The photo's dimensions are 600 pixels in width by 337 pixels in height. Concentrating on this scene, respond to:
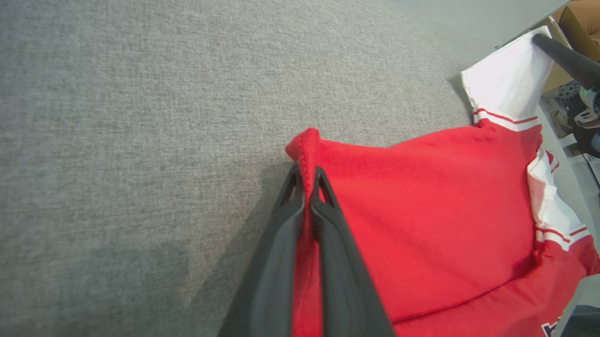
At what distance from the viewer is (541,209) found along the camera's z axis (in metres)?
0.222

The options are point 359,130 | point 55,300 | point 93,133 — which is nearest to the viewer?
point 55,300

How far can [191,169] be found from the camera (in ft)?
0.340

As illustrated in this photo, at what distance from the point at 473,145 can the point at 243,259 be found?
23.1cm

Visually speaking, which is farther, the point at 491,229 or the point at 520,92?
the point at 520,92

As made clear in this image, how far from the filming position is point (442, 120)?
0.688ft

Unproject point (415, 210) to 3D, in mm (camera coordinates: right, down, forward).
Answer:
(80, 34, 156)

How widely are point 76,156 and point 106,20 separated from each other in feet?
0.239

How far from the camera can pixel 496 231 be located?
191 millimetres

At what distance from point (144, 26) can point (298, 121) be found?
0.315ft

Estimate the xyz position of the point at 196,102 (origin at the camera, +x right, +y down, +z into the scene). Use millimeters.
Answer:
(-51, -30, 115)

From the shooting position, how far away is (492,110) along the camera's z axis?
0.787 feet

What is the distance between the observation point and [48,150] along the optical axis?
0.083 metres

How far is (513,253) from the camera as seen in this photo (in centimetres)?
19.3

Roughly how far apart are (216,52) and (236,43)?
1.6cm

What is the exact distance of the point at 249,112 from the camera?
126 millimetres

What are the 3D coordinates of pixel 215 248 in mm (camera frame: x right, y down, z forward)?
(-35, 38, 98)

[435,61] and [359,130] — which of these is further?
[435,61]

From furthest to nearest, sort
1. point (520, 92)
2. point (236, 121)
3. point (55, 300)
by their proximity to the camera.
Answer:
point (520, 92), point (236, 121), point (55, 300)

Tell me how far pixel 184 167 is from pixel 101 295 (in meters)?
0.055

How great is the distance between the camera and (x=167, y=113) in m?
0.107

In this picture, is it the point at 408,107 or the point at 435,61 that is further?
the point at 435,61

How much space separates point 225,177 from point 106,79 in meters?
0.069
